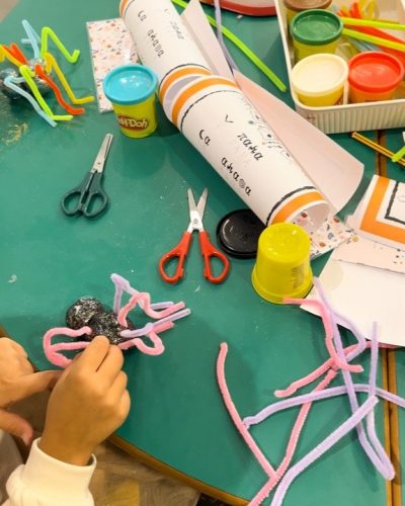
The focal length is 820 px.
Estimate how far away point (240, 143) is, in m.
0.998
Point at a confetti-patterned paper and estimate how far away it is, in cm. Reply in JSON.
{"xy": [108, 53], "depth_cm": 122.8}
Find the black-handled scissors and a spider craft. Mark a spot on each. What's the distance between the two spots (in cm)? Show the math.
Black-handled scissors: at (89, 188), depth: about 106.5 cm
Spider craft: at (113, 323), depth: about 93.2 cm
Difference across the image: about 16.9 cm
Depth difference = 106.5 - 93.2 = 13.3 cm
Straight-line distance = sqrt(difference across the image^2 + depth difference^2) = sqrt(16.9^2 + 13.3^2) = 21.5 cm
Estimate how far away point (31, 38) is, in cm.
121.9
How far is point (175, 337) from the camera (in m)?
0.941
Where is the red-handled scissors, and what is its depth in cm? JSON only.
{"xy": [186, 244], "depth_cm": 100.0}
